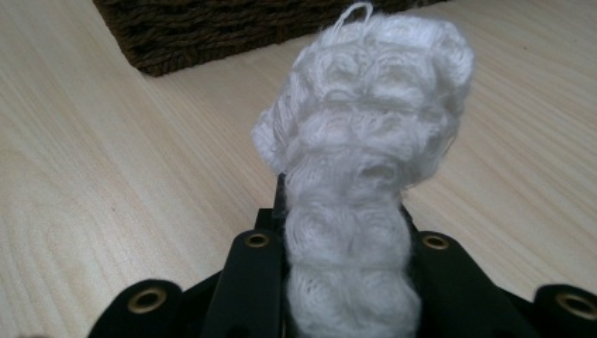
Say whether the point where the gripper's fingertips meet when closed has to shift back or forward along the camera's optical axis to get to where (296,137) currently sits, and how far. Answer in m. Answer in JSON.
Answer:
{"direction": "back", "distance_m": 0.026}

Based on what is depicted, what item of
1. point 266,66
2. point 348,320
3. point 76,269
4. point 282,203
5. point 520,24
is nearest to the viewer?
point 348,320

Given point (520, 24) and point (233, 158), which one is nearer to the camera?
point (233, 158)

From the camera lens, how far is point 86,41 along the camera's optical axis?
0.184 m

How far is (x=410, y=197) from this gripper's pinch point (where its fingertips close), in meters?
0.059

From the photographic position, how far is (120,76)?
6.81 inches

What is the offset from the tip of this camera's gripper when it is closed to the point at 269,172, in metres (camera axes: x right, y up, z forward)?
(-0.023, 0.005, 0.038)

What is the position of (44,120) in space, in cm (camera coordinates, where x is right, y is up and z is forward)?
(-13.1, 2.5, 15.7)

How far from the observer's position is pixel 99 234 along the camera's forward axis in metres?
0.132

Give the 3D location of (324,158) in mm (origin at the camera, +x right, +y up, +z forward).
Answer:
(6, 3, 75)

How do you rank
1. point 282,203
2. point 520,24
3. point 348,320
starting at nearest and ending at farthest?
point 348,320, point 282,203, point 520,24

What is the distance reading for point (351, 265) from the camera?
0.216 ft

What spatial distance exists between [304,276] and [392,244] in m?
0.020

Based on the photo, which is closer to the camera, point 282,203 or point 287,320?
point 287,320

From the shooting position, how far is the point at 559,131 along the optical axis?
0.173 meters

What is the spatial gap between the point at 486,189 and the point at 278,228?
12.3cm

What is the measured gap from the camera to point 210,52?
177mm

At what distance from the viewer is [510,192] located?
153 millimetres

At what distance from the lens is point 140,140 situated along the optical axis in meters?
0.155

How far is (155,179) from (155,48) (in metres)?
0.072

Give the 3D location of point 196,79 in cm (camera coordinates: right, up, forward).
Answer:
(-5.8, 5.1, 17.5)

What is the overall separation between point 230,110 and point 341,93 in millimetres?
100

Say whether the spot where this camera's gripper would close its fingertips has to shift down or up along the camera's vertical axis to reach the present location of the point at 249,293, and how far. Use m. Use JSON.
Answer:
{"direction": "down", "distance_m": 0.017}

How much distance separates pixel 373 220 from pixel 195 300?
42 millimetres

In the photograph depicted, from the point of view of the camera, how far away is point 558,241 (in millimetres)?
143

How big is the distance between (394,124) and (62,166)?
15.4 cm

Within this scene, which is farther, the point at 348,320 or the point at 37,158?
the point at 37,158
